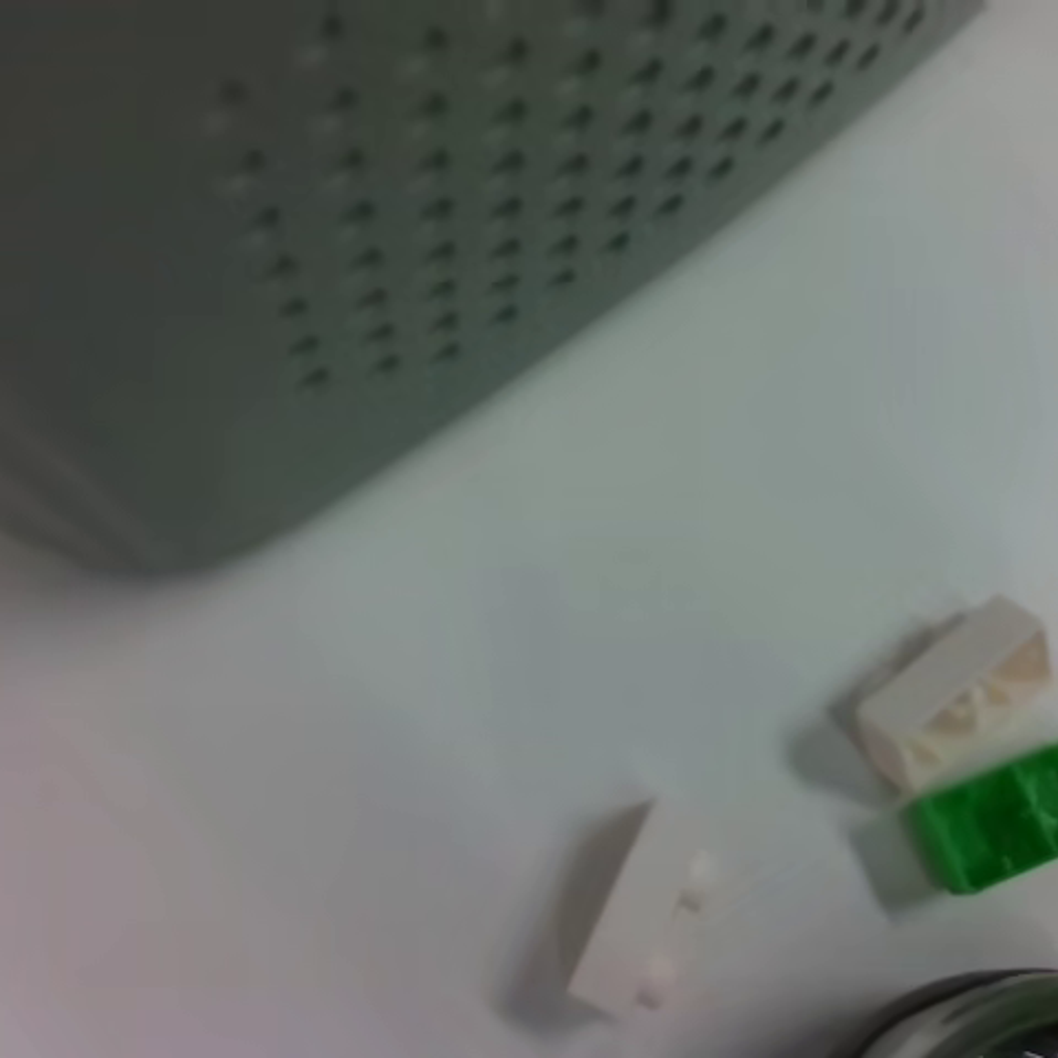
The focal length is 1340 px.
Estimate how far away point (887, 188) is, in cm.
25.3
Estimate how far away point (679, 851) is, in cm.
20.8
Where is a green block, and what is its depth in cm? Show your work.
Pixel: (1028, 810)
Edge pixels: (1002, 764), (1042, 864)
Size in pixels = sqrt((1042 - 1002)**2 + (864 - 764)**2) = 108 px
True size ~ 1.6 cm
Distance from the camera = focal length * true size / size in pixels = 1340 * 1.6 / 108 = 19.9 cm
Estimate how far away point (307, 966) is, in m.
0.211
